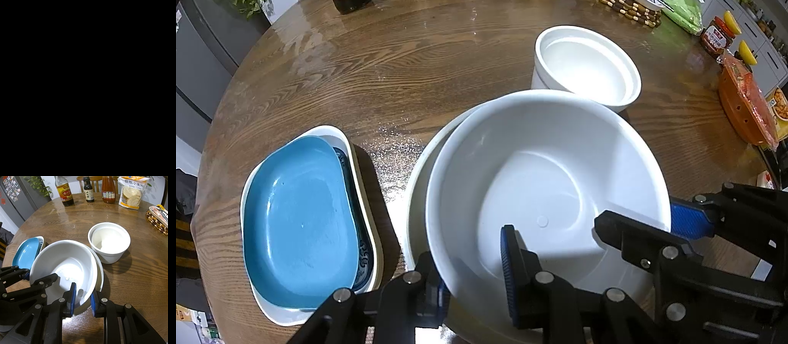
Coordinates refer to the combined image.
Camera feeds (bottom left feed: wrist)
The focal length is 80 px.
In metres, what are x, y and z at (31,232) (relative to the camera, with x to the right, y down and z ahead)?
(-0.258, -0.141, 0.314)

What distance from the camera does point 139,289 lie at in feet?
0.468

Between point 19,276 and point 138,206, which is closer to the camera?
point 19,276

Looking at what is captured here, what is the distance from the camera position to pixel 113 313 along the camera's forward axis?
56 mm

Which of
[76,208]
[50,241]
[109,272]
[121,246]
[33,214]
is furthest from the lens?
[33,214]

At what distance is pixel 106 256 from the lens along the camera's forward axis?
140mm

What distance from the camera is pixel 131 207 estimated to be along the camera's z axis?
10.73 inches

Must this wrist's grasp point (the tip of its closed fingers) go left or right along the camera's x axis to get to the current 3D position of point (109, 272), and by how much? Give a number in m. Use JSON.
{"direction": "right", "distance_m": 0.061}

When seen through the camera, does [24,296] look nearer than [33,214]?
Yes

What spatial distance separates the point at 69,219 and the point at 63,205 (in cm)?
19.2

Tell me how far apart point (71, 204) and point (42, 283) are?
423 millimetres

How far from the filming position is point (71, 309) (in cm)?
6.6

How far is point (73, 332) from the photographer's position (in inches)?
4.82

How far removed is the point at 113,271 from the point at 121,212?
10.63 inches

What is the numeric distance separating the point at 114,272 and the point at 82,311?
0.366ft

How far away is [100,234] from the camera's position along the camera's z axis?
0.173 m

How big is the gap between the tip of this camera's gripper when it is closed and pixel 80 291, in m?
0.014

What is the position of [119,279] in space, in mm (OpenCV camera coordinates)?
(79, 43, 163)

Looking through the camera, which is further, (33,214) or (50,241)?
(33,214)

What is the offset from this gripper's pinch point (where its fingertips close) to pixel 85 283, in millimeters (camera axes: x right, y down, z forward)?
(5, -3, 6)

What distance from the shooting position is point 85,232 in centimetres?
24.2

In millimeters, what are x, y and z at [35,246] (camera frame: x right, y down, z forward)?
(-167, -50, 235)

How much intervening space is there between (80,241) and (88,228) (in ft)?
0.196

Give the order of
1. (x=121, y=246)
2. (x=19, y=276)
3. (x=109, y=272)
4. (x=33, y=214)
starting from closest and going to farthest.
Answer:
(x=19, y=276) < (x=121, y=246) < (x=109, y=272) < (x=33, y=214)

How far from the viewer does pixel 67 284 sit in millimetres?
146

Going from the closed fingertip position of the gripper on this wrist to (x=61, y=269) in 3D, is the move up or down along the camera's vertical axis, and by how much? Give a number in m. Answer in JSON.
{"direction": "up", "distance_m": 0.024}

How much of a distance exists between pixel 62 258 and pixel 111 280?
0.117m
